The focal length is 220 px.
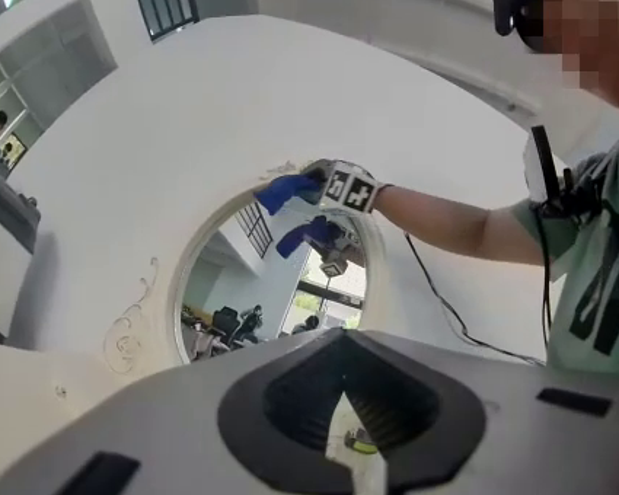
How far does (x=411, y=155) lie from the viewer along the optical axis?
2.256 feet

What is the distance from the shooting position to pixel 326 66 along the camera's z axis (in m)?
1.00

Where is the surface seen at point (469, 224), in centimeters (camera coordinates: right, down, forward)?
(30.5, -3.7, 35.2)

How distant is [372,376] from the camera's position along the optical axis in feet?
0.29

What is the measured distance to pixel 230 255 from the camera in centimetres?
61.9

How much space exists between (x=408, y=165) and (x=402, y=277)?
0.40 metres

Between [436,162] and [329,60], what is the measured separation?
96.2cm

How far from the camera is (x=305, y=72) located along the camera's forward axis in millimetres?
964

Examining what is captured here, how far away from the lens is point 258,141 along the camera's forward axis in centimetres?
73.1

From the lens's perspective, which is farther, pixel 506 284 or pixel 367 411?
pixel 506 284

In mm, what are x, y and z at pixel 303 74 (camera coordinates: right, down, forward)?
(-56, -899, 950)

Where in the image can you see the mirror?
[233, 287]

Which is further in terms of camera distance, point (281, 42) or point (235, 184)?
point (281, 42)

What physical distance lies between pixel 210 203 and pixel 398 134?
710 millimetres

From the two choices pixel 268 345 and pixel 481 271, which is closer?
pixel 268 345

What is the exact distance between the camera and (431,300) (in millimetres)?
497

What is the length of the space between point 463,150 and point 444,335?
72.1 cm

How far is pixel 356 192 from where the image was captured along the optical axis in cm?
34.9
